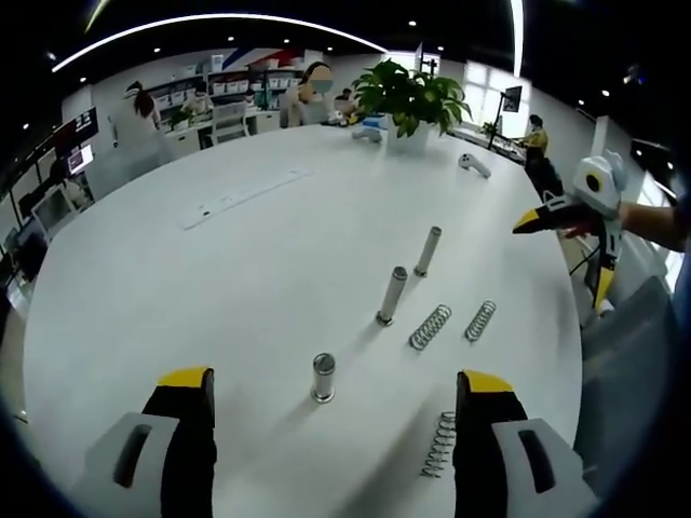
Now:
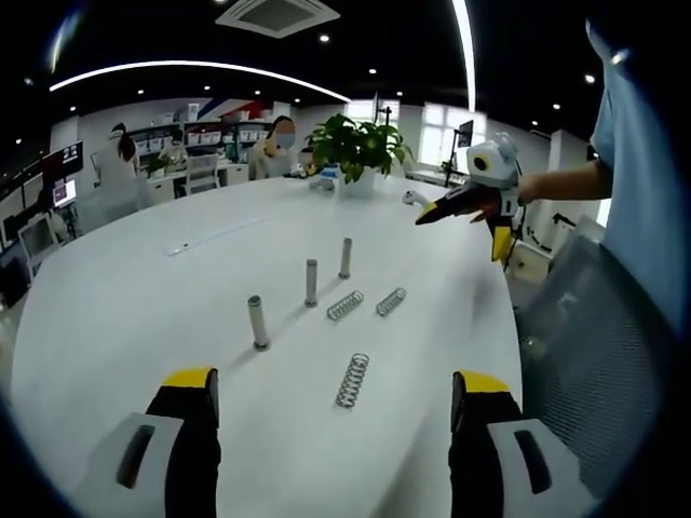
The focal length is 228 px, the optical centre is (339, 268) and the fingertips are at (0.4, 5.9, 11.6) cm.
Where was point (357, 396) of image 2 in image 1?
[445, 463]
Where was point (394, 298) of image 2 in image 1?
[484, 316]
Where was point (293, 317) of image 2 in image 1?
[360, 342]
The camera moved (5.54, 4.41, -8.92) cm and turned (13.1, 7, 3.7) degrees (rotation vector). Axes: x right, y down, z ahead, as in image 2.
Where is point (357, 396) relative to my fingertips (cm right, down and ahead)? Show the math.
Same point in image 1: (445, 463)
Lens distortion: too large to triangulate
Depth by eye ≈ 16.9 cm
Right of the camera ≈ 1.5 cm
Down from the camera ≈ 10.7 cm
Offset = (right, down, depth) − fingertips = (1.5, 10.7, 16.9) − (0.4, 5.9, 11.6) = (1.1, 4.8, 5.3) cm
Between the fingers? no
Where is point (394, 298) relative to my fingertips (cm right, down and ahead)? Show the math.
Same point in image 1: (484, 316)
Lens distortion: too large to triangulate
Depth by eye ≈ 28.1 cm
Right of the camera ≈ 7.0 cm
Down from the camera ≈ 3.8 cm
Offset = (right, down, depth) − fingertips = (7.0, 3.8, 28.1) − (0.4, 5.9, 11.6) = (6.6, -2.1, 16.5) cm
Between the fingers? no
